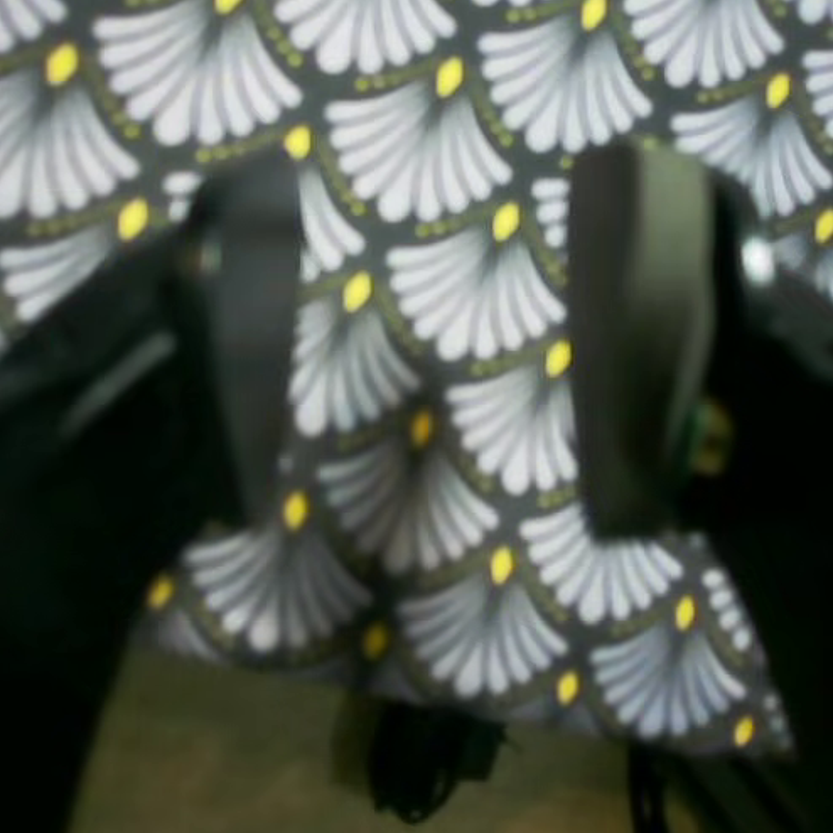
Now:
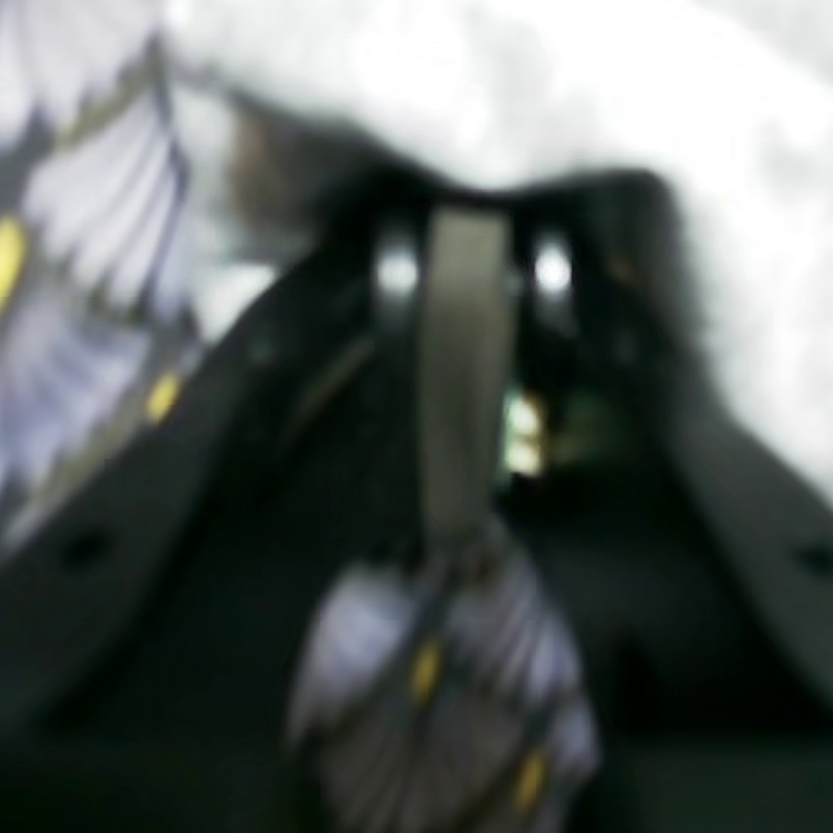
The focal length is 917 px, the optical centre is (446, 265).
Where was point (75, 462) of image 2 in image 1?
out of view
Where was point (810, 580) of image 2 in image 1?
on the gripper
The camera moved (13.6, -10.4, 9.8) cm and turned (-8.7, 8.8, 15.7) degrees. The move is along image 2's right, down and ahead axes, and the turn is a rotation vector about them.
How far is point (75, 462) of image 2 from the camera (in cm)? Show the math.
Match in image 1: out of view, so can't triangulate
Depth by eye ≈ 9.6 cm
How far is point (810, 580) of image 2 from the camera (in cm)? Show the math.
Match in image 1: it moves with the camera, so can't triangulate
Depth by eye ≈ 6.2 cm
